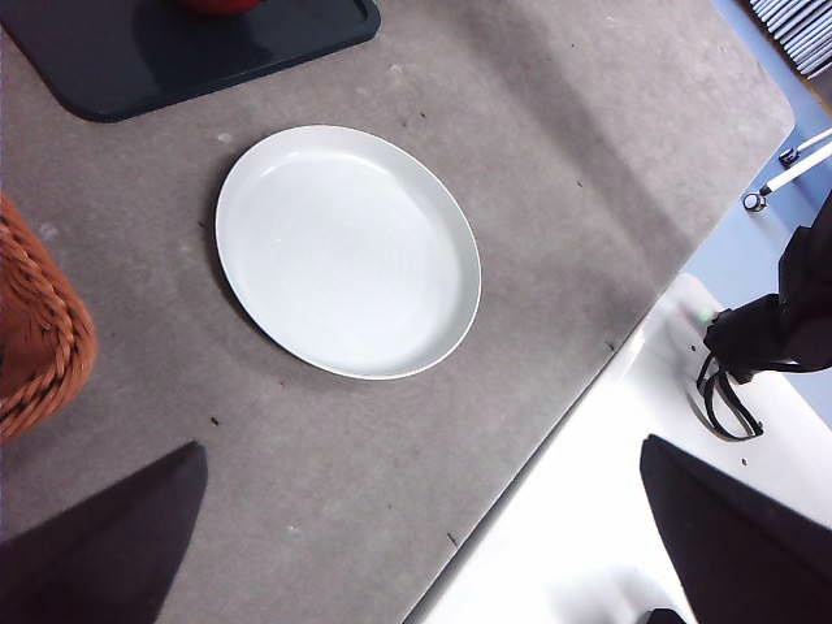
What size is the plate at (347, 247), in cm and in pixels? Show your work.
True size: about 18.6 cm
Opposite edges: (236, 163), (460, 341)
Size in pixels = sqrt((460 - 236)^2 + (341 - 163)^2) = 286 px
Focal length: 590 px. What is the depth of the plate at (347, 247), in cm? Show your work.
Depth = focal length * true size / size in pixels = 590 * 18.6 / 286 = 38.4 cm
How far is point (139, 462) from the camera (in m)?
0.301
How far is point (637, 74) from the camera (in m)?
0.686
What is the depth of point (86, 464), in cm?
29.0
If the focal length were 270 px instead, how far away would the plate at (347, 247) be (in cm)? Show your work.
Depth = focal length * true size / size in pixels = 270 * 18.6 / 286 = 17.6 cm
